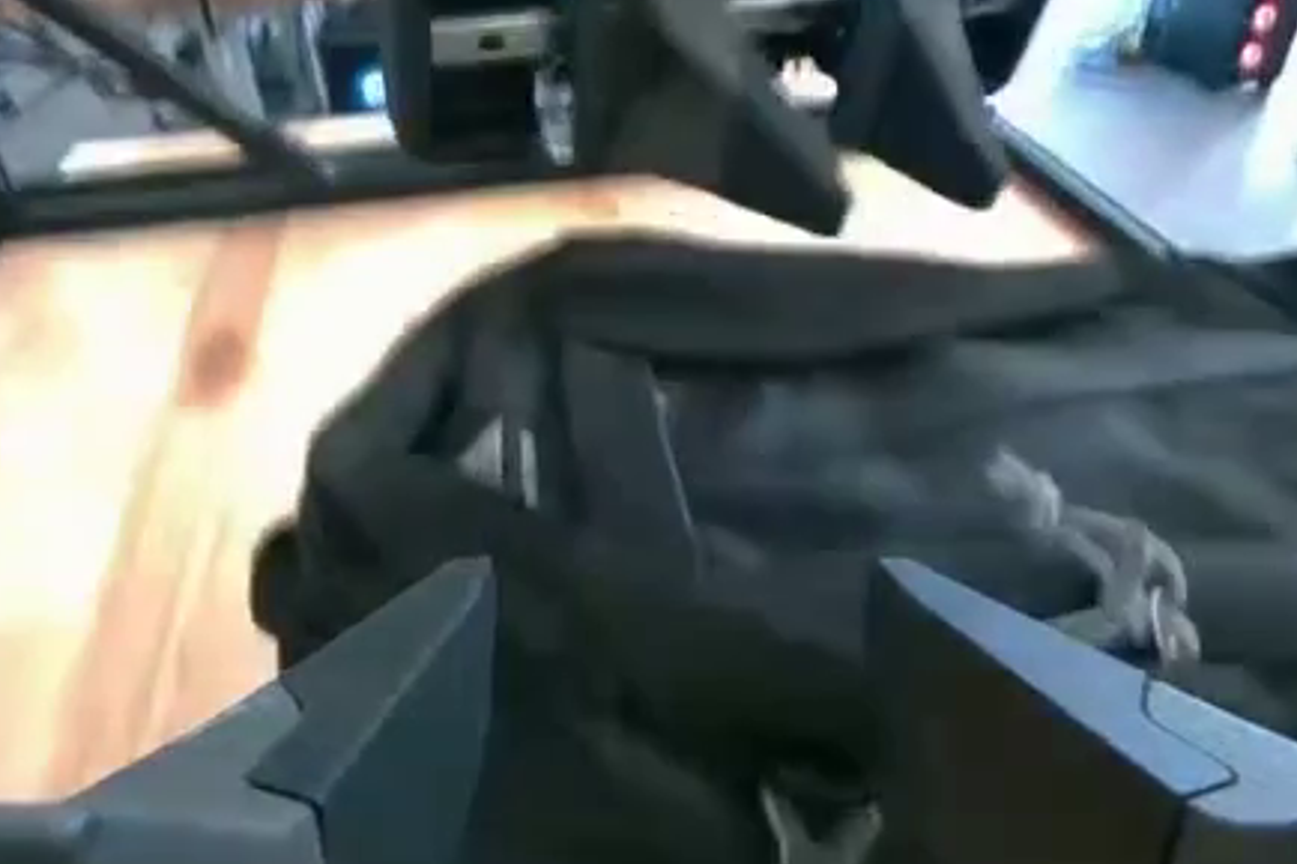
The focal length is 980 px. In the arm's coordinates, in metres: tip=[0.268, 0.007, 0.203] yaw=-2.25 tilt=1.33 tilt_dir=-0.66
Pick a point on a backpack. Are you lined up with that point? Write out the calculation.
Backpack: at (921, 473)
Going straight down, the gripper lands: below the picture
Offset right in the picture ≈ 0.088 m
Offset up in the picture ≈ 0.200 m
Picture right, in the arm's axes = (cos(yaw), sin(yaw)) = (cos(-2.25), sin(-2.25)) = (-0.628, -0.778)
Picture up, in the arm's axes = (-sin(yaw), cos(yaw)) = (0.778, -0.628)
Move = offset right × picture right + offset up × picture up = 0.088 × (-0.628, -0.778) + 0.200 × (0.778, -0.628) = (0.100, -0.194) m
New position = tip + move = (0.268, 0.007) + (0.100, -0.194) = (0.368, -0.187) m
Distance to move = √(0.100² + (-0.194)²) = 0.218 m
Lined up (within 0.02 m)? 0.218 ≥ 0.02, so no
